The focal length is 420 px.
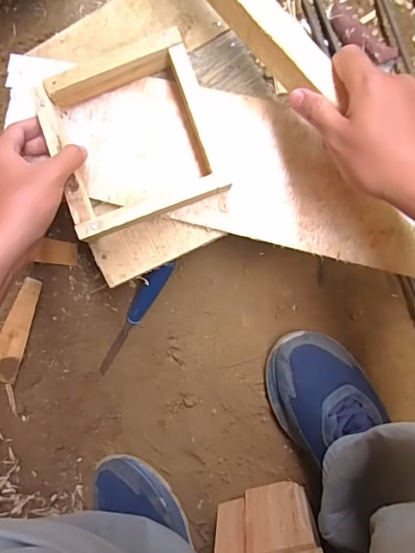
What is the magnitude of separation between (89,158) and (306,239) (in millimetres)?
234

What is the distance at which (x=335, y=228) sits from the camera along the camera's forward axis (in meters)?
0.41

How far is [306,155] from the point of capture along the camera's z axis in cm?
41.2

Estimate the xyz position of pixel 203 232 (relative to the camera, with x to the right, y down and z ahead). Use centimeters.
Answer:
(-0.6, -4.5, 42.6)

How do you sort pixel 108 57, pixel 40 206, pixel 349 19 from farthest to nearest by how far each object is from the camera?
pixel 349 19, pixel 108 57, pixel 40 206

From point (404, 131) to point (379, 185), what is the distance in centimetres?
3.8

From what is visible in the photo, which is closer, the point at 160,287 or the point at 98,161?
the point at 98,161

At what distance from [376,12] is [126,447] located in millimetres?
674

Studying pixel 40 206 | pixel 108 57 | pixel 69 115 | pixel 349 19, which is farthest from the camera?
pixel 349 19

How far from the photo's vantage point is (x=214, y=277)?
1.675 feet

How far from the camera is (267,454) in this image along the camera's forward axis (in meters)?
0.52

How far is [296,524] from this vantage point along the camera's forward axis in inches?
17.44

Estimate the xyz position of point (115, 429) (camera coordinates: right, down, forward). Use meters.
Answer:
(-0.137, 0.225, 0.597)

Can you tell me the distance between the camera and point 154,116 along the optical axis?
1.382ft

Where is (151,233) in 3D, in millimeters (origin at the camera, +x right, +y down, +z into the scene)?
(-60, -44, 432)

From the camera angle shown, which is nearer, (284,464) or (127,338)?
(284,464)

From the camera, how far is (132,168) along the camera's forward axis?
1.397ft

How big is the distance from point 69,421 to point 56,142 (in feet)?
1.34

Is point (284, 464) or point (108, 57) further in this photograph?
point (284, 464)

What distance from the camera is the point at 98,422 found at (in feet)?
1.97

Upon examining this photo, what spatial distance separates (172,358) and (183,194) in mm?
232

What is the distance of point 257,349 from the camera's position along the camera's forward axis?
0.51m

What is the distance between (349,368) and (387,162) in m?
0.26
